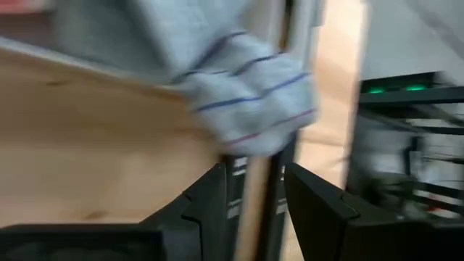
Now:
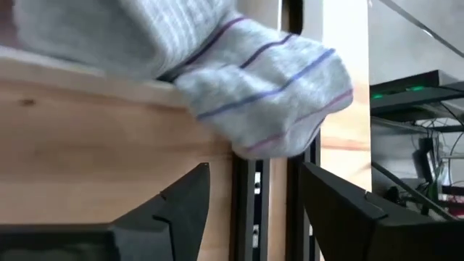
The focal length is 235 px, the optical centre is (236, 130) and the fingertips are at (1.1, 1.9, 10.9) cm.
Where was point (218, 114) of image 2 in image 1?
[209, 111]
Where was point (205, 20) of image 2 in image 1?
[206, 37]
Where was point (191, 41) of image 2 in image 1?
[193, 54]
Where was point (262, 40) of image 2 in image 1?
[252, 55]
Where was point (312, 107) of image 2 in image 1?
[285, 115]
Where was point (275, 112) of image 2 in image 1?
[254, 115]
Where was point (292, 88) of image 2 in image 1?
[269, 98]
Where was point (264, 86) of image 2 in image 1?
[247, 94]
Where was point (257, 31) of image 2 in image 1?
[249, 46]
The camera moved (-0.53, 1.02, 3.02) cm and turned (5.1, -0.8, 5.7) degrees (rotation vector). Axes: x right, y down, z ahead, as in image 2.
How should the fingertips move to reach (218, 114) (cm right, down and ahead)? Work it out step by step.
Match in image 1: (209, 111)
Lens distortion: small
Without the rotation = (209, 111) rotated by (-5.1, 0.8, -5.7) degrees = (212, 135)
Shift in y = 135 - 114 = 21 px
Pixels from centre = 135 - 130 = 5 px
Depth = (focal length * move down - pixels from centre * move ahead) / shift = (235 * 1.02 - 5 * 3.02) / 21 = (239.7 - 15.1) / 21 = 224.6 / 21 = 10.7 cm
Right of the camera = (x - centre x) * depth / focal length = (218 - 236) * 10.7 / 235 = -0.8 cm
Down from the camera = (y - centre y) * depth / focal length = (114 - 130) * 10.7 / 235 = -0.7 cm
From the fingertips = (right, down, depth) - fingertips = (-0.8, -0.7, 10.7) - (1.1, 1.9, 10.9) = (-1.9, -2.6, -0.2) cm
Between the fingers? no
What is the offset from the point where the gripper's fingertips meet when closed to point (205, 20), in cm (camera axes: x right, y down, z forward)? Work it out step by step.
Match in image 1: (206, 37)
Lens distortion: small
Without the rotation = (206, 37) rotated by (-5.1, 0.8, -5.7) degrees = (202, 64)
Shift in y = 64 - 20 = 44 px
Pixels from centre = 64 - 130 = -66 px
Depth = (focal length * move down - pixels from centre * move ahead) / shift = (235 * 1.02 - (-66) * 3.02) / 44 = (239.7 - (-199.32)) / 44 = 439.02 / 44 = 10.0 cm
Right of the camera = (x - centre x) * depth / focal length = (205 - 236) * 10.0 / 235 = -1.3 cm
Down from the camera = (y - centre y) * depth / focal length = (20 - 130) * 10.0 / 235 = -4.7 cm
From the fingertips = (right, down, depth) - fingertips = (-1.3, -4.7, 10.0) - (1.1, 1.9, 10.9) = (-2.4, -6.6, -0.9) cm
Between the fingers? no
